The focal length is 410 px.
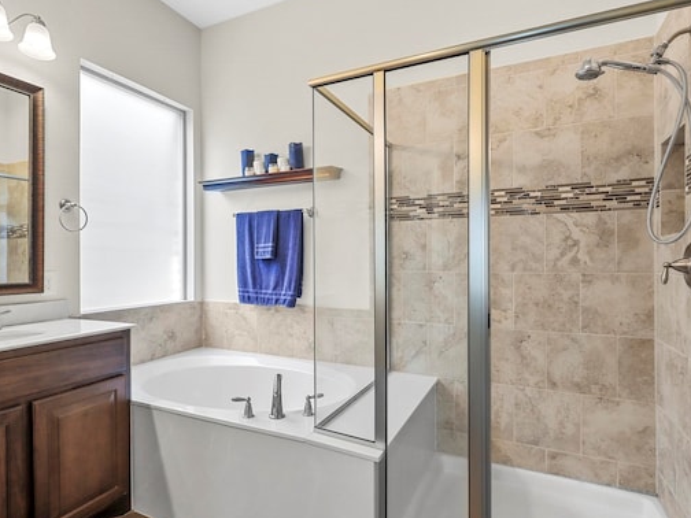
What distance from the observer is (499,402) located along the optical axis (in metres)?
2.02

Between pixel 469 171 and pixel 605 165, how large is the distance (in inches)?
37.5

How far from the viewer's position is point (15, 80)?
1845 mm

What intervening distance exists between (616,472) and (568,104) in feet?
5.45

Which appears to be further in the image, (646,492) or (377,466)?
(646,492)

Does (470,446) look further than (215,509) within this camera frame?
No

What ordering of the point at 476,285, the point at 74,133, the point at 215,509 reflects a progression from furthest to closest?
the point at 74,133, the point at 215,509, the point at 476,285

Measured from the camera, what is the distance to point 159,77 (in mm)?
2644

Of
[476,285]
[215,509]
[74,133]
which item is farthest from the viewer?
[74,133]

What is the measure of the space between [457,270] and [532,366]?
923 mm

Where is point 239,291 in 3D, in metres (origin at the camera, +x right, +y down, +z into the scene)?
(-0.73, 0.22, 2.75)

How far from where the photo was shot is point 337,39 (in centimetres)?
254

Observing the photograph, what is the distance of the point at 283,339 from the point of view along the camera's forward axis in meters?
2.70

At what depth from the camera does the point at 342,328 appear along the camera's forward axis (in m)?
1.83

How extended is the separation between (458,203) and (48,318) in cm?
202

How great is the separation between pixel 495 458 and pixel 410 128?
1.42m

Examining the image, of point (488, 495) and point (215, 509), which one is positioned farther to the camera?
point (215, 509)

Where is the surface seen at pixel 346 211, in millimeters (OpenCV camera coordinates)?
(0, -209, 1796)

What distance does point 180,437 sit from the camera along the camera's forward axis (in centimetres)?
177

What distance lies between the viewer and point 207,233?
2.94 metres

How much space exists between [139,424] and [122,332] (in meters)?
0.44

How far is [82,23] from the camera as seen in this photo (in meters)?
2.16

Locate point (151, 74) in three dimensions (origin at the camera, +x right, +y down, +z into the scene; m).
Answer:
(-1.27, -1.20, 2.58)
